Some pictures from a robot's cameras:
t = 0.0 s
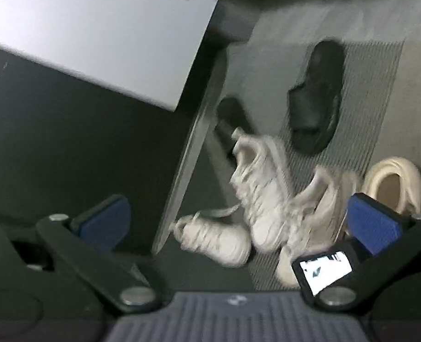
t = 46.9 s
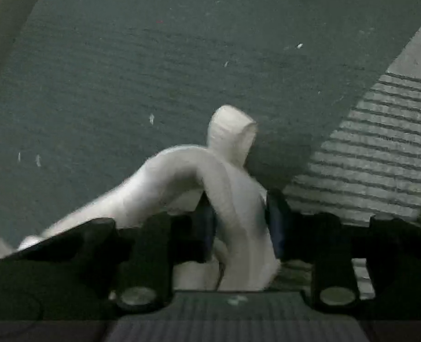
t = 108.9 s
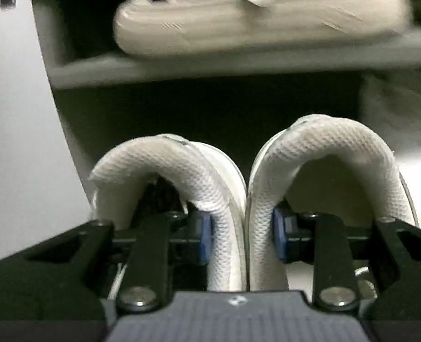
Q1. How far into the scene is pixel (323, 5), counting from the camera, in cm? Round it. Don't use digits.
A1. eighteen centimetres

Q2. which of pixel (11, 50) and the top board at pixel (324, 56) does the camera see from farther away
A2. pixel (11, 50)

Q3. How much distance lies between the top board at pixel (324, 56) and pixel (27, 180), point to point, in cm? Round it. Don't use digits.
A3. twenty-nine centimetres

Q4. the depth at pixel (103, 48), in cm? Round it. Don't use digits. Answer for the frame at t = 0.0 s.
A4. ninety-one centimetres

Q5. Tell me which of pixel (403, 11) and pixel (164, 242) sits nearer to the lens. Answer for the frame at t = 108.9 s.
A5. pixel (164, 242)

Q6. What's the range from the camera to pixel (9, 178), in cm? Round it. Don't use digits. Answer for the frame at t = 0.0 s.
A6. one hundred eight centimetres

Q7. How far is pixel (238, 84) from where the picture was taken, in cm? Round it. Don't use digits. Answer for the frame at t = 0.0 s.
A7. one hundred eight centimetres

